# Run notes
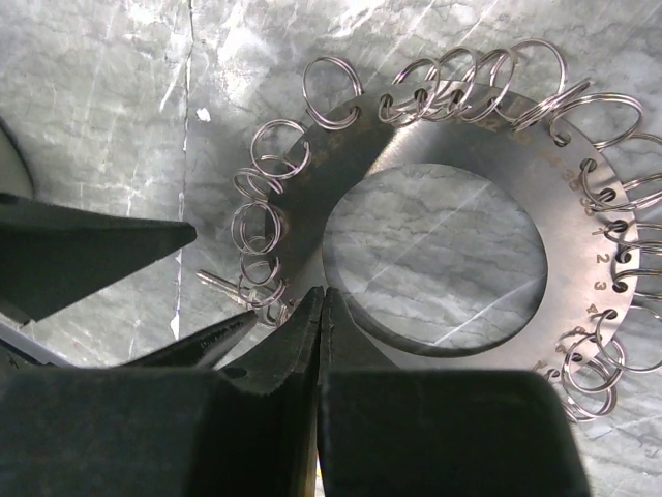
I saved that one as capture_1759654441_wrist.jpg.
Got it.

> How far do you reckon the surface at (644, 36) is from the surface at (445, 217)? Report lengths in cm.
~7.6 cm.
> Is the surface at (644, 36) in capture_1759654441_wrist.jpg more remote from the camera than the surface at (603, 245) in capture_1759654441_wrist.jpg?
No.
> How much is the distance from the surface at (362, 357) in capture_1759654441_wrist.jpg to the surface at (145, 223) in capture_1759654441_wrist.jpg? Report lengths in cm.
~12.4 cm.
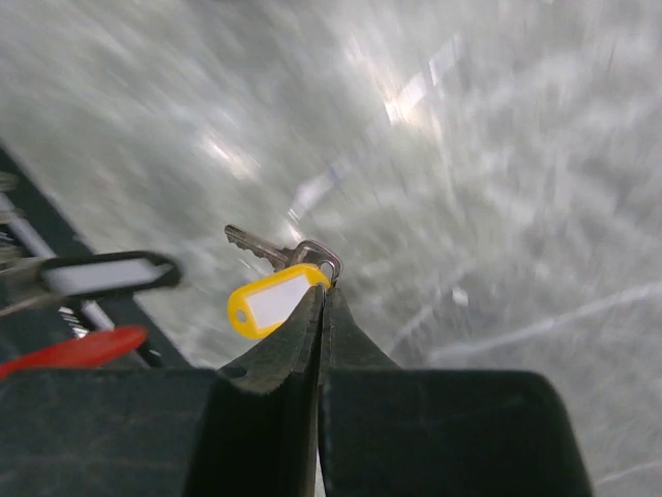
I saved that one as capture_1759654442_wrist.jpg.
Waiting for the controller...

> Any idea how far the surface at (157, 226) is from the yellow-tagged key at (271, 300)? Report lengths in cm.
~9.9 cm.
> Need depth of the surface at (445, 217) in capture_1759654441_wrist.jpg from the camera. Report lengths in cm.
~15.1 cm.
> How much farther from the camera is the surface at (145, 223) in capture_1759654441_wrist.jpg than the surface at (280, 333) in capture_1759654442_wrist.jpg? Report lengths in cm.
6.9 cm.
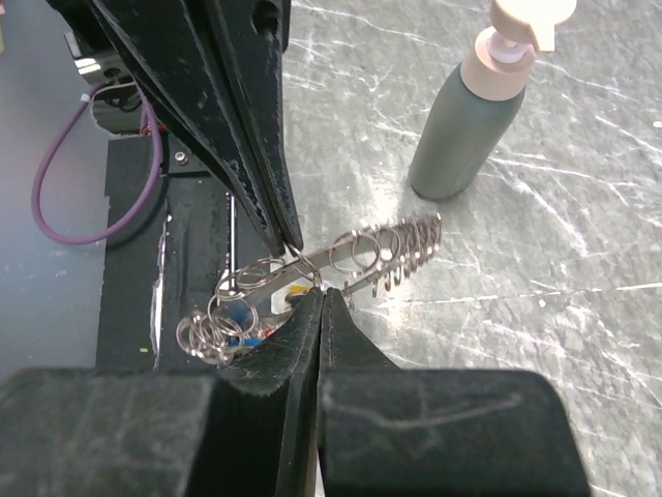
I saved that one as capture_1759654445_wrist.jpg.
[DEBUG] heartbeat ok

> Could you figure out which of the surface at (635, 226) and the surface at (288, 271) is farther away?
The surface at (635, 226).
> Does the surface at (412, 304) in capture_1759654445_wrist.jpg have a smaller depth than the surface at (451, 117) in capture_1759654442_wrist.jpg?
No.
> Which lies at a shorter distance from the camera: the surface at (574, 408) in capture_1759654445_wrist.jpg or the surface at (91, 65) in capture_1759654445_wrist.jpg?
The surface at (91, 65) in capture_1759654445_wrist.jpg.
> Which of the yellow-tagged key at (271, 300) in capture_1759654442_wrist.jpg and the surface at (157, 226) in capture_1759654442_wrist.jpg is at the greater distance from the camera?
The surface at (157, 226) in capture_1759654442_wrist.jpg.
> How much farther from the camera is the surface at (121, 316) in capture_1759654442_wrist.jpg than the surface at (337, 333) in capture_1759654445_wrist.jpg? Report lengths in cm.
13.5 cm.
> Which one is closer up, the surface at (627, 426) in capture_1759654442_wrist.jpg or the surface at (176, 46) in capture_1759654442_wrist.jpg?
The surface at (627, 426) in capture_1759654442_wrist.jpg.
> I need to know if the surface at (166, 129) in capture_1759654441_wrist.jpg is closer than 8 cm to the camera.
No.
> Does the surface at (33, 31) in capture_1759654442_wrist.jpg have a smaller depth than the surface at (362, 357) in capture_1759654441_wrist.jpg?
No.
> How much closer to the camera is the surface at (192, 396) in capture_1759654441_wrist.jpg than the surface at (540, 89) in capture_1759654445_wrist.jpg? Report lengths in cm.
42.8 cm.
